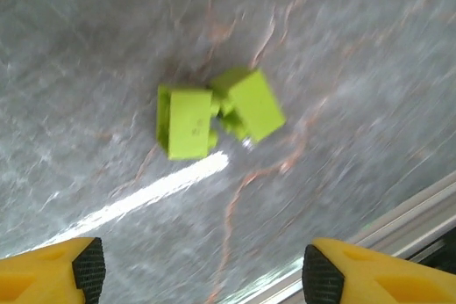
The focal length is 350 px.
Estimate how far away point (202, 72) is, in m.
0.19
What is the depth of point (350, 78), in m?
0.22
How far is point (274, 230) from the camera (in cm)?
22.4
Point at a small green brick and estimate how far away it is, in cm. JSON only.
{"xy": [251, 112], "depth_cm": 16.6}
